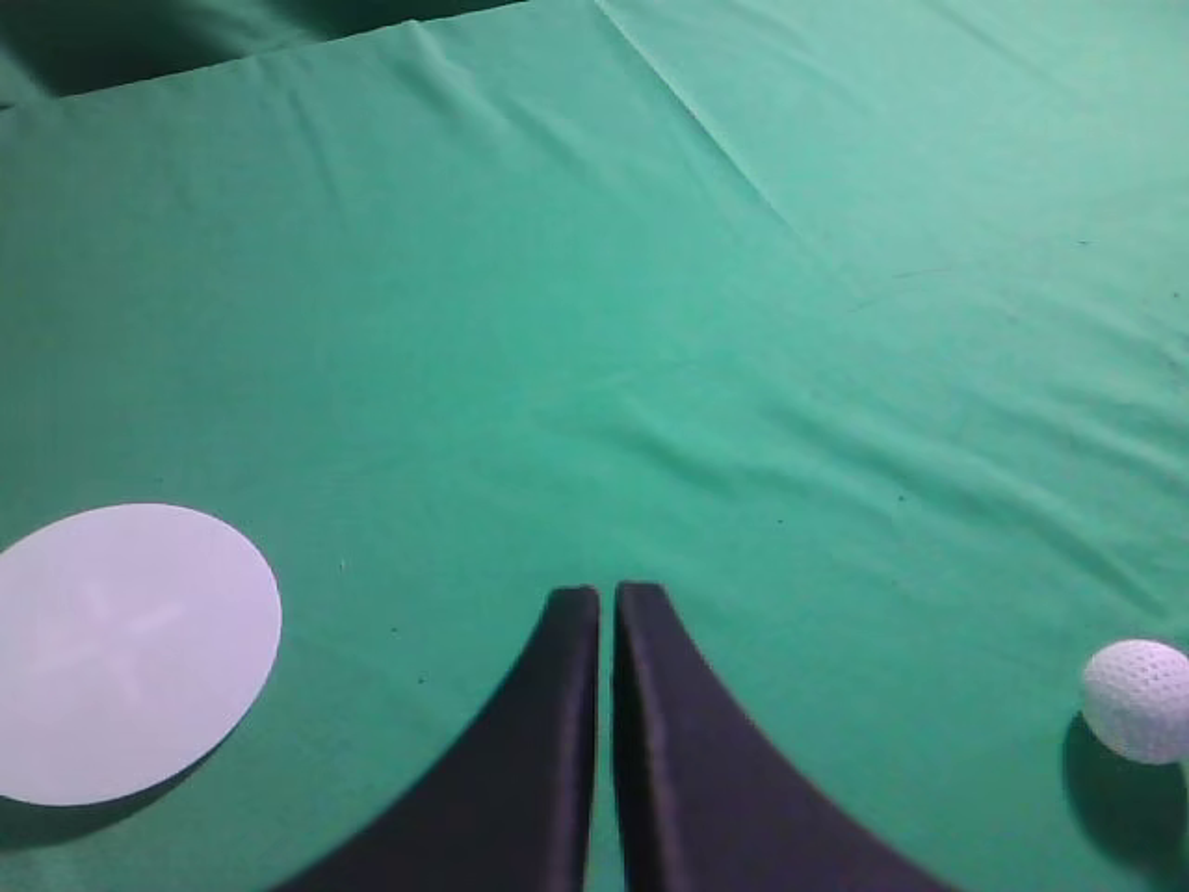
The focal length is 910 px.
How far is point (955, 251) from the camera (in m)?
0.49
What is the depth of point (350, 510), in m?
0.39
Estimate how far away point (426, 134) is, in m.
0.56
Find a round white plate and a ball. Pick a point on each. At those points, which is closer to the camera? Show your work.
Round white plate: pixel (138, 608), depth ~ 35.2 cm
Ball: pixel (1137, 679), depth ~ 30.0 cm
Comparison: 30.0 < 35.2
Closer to the camera: ball
